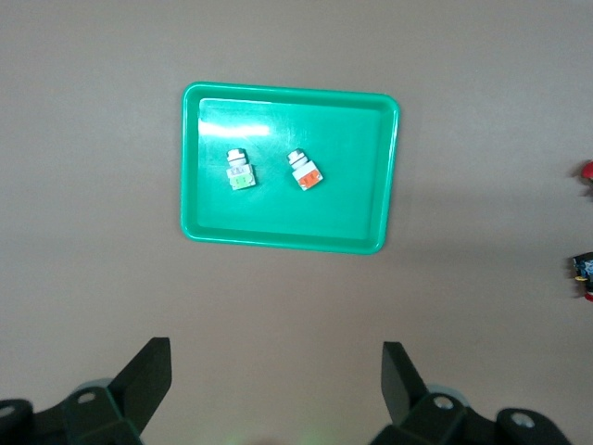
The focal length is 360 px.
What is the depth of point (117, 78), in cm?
57.3
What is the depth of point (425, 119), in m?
0.574
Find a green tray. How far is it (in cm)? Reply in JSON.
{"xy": [345, 132], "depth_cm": 58.0}
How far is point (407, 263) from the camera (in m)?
0.621
